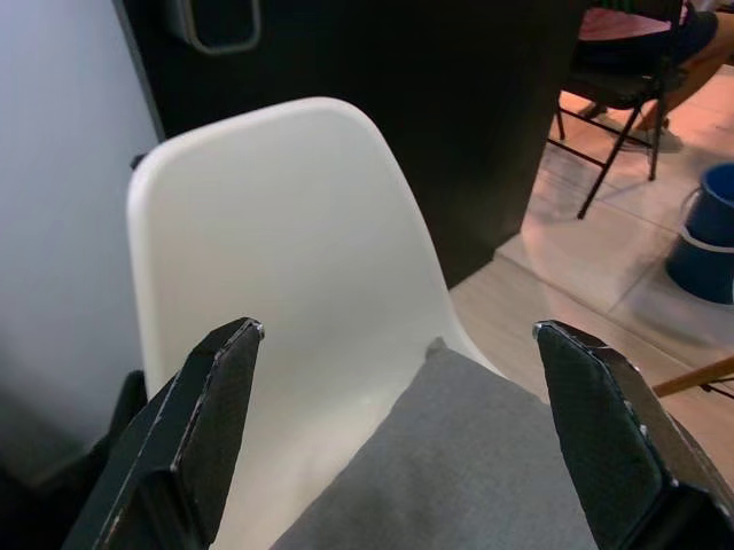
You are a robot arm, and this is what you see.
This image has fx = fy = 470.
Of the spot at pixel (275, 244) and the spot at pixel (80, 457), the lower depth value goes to the spot at pixel (275, 244).
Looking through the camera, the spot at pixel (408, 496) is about 0.39 m away.
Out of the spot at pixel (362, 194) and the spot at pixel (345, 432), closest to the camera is the spot at pixel (362, 194).
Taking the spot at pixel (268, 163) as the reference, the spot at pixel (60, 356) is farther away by 0.41 m.
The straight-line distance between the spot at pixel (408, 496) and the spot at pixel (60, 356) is 0.68 m.
